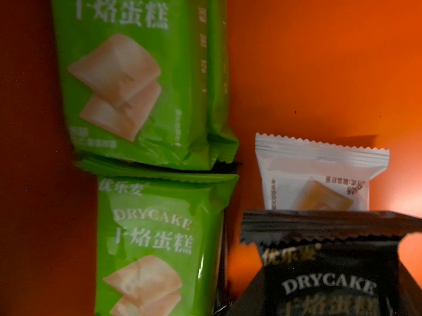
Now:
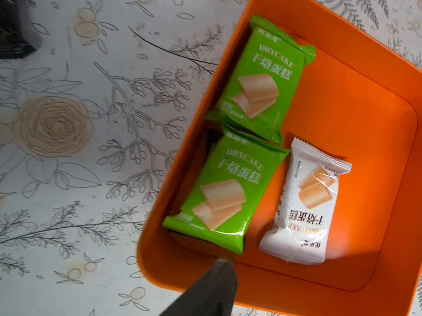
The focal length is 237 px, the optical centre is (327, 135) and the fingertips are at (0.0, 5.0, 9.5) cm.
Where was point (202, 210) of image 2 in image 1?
[125, 309]
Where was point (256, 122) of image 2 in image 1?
[146, 143]
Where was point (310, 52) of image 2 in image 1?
out of view
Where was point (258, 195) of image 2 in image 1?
[198, 272]
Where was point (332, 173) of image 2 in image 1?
[343, 188]
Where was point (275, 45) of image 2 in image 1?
out of view
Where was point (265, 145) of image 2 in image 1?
[179, 181]
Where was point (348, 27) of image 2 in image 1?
out of view
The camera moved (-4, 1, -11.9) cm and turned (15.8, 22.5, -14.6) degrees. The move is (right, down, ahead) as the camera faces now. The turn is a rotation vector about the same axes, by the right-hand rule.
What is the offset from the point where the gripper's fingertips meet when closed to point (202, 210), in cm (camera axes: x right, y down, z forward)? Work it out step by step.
Same point in image 1: (125, 309)
Lens distortion: small
With the camera's turn undone = (125, 309) rotated by (-15.8, -22.5, 14.6) degrees = (-511, 549)
Parallax in x = -511 - 202 = -713 px
Pixels from centre = -511 - 327 = -838 px
Depth = (focal length × move right - pixels from centre × move ahead) / parallax = (237 × (-4) - (-838) × (-11.9)) / (-713) = (-948 - 9972.2) / (-713) = -10920.2 / (-713) = 15.3 cm
Right of the camera ≈ -8.1 cm
Down from the camera ≈ 4.5 cm
From the fingertips = (right, down, depth) - fingertips = (-8.1, 4.5, 15.3) - (0.0, 5.0, 9.5) = (-8.1, -0.5, 5.8) cm
Between the fingers? no
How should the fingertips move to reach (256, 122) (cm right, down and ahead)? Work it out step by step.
Same point in image 1: (146, 143)
Lens distortion: small
With the camera's turn undone = (146, 143) rotated by (-15.8, -22.5, 14.6) degrees = (-93, 142)
Parallax in x = -93 - 256 = -349 px
Pixels from centre = -93 - 327 = -420 px
Depth = (focal length × move right - pixels from centre × move ahead) / parallax = (237 × (-4) - (-420) × (-11.9)) / (-349) = (-948 - 4998) / (-349) = -5946 / (-349) = 17.0 cm
Right of the camera = (x - centre x) × depth / focal length = (256 - 327) × 17.0 / 237 = -5.1 cm
Down from the camera = (y - centre y) × depth / focal length = (122 - 135) × 17.0 / 237 = -0.9 cm
From the fingertips = (right, down, depth) - fingertips = (-5.1, -0.9, 17.0) - (0.0, 5.0, 9.5) = (-5.1, -5.9, 7.5) cm
Between the fingers? no
